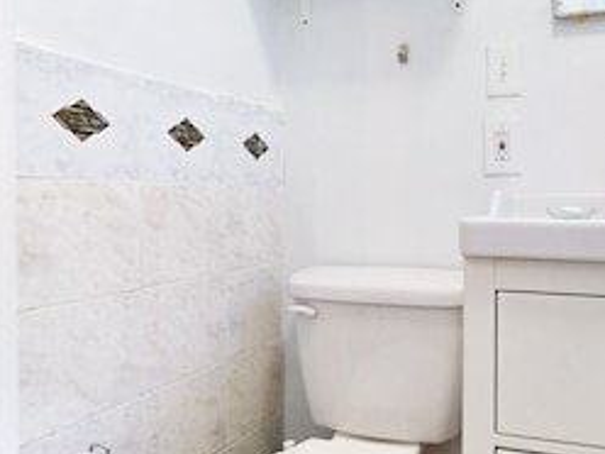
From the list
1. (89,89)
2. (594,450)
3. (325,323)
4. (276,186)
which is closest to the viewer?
(594,450)

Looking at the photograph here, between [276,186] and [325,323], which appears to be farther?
[276,186]

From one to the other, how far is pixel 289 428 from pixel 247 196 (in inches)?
23.6

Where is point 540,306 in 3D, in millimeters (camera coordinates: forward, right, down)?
(862, 369, 121)

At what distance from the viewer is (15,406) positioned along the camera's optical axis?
3.02 ft

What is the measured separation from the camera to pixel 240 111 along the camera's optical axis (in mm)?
1362

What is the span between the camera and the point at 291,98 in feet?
4.94

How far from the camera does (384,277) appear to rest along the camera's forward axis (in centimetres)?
125

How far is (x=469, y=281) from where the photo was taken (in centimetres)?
91

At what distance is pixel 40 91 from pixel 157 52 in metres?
0.27

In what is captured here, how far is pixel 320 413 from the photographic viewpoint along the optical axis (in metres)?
1.27

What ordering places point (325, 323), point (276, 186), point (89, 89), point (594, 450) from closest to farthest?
1. point (594, 450)
2. point (89, 89)
3. point (325, 323)
4. point (276, 186)

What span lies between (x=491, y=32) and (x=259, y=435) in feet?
3.53

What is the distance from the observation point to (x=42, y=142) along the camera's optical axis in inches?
37.3

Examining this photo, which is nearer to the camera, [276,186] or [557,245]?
[557,245]

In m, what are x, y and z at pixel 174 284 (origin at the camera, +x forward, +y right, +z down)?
(1.18, -0.22, 0.10)

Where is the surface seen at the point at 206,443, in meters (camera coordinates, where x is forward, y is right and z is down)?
(1.28, -0.18, 0.43)

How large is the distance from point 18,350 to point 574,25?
3.87ft

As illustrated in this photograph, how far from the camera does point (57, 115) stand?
0.97m

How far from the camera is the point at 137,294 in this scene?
1.10 metres

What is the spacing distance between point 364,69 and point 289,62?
0.20m

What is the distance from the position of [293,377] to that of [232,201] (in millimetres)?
489
